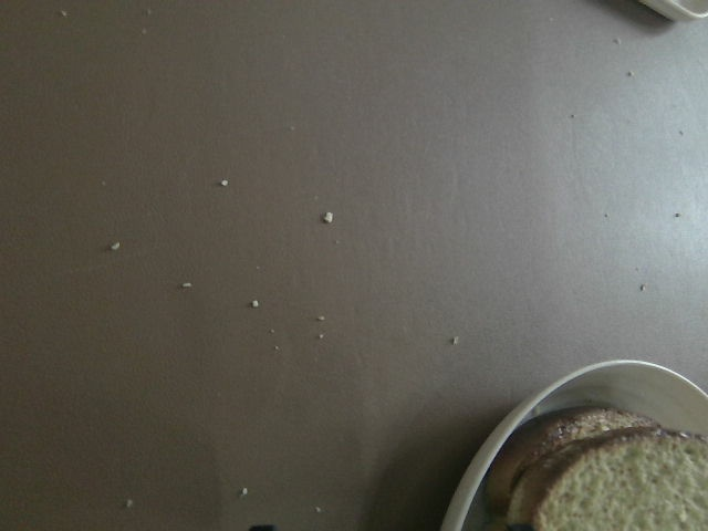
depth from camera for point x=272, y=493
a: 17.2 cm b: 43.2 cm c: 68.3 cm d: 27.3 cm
a

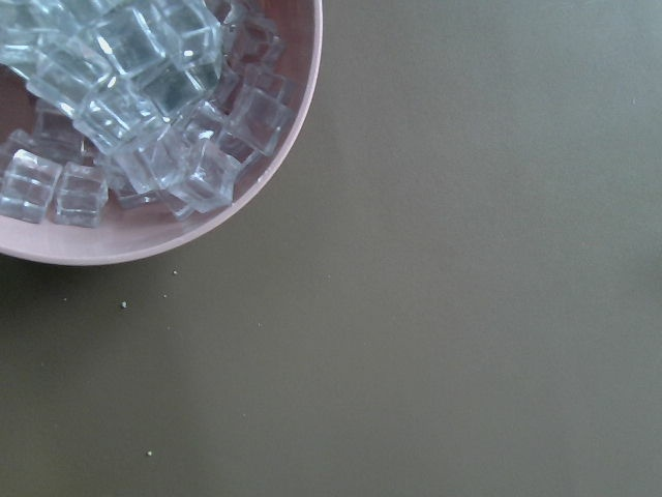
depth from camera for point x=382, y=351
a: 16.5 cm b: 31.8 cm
b

